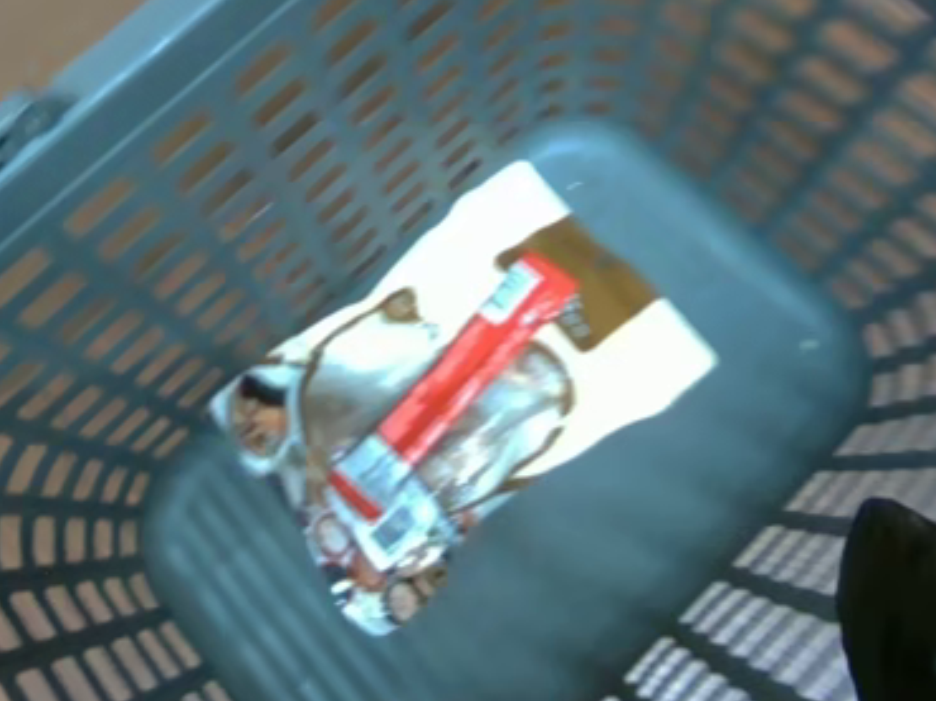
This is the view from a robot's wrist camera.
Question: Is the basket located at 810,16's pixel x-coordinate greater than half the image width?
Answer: yes

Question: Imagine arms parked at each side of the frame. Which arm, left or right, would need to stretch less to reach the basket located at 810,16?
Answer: right

